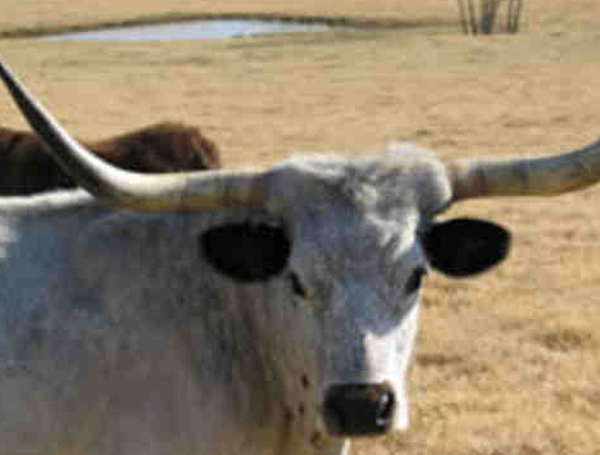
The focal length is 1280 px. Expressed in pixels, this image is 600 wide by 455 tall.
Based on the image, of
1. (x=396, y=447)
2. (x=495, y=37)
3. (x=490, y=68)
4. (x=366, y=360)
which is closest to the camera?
(x=366, y=360)

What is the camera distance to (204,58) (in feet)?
118

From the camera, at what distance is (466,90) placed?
26.0 metres

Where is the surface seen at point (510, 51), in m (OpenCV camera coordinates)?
(5.76, -4.80, 34.93)

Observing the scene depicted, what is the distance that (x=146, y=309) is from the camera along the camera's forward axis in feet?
13.3

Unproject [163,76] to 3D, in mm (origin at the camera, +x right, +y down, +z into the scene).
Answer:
(-3296, -3651, 31039)

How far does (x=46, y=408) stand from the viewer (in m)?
3.83

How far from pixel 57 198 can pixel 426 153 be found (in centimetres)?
126

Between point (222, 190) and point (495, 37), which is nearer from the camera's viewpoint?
point (222, 190)

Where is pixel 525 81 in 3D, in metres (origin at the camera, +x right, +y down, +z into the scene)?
(4.83, -3.14, 27.43)

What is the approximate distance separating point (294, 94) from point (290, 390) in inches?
877

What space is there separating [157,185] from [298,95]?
21.9 m

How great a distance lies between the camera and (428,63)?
1284 inches

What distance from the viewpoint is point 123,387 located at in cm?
389

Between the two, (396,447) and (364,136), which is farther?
(364,136)

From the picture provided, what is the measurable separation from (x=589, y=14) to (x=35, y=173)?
41216mm

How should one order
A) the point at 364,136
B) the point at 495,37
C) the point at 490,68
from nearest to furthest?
the point at 364,136 → the point at 490,68 → the point at 495,37

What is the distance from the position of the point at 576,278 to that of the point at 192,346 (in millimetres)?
6099

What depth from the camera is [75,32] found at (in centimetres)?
4943

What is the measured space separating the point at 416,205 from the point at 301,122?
1750 centimetres

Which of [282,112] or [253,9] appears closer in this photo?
[282,112]

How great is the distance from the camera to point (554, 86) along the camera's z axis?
85.3 ft

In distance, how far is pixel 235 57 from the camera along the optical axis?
36.1m
